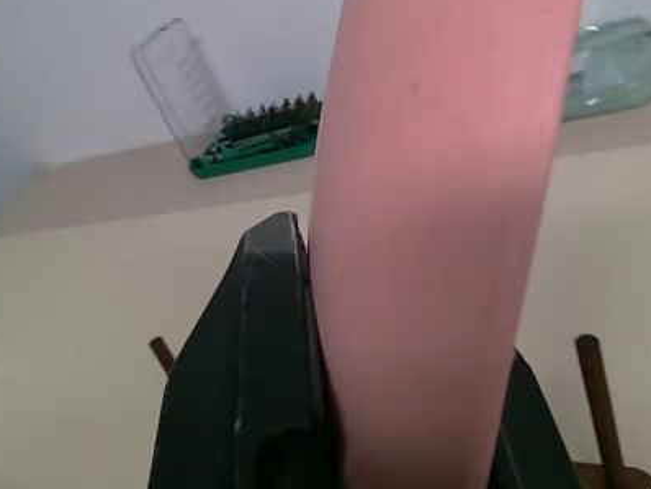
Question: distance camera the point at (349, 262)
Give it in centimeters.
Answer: Somewhere near 6.2 centimeters.

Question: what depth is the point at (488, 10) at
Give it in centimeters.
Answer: The camera is 5.6 centimeters from the point at (488, 10).

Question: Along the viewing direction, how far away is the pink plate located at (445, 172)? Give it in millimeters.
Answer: It's roughly 57 millimeters from the lens.

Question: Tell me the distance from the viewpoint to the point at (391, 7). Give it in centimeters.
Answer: I'd estimate 6.2 centimeters.

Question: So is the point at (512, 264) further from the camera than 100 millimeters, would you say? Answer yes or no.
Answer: no

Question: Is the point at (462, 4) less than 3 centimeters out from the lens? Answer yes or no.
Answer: no

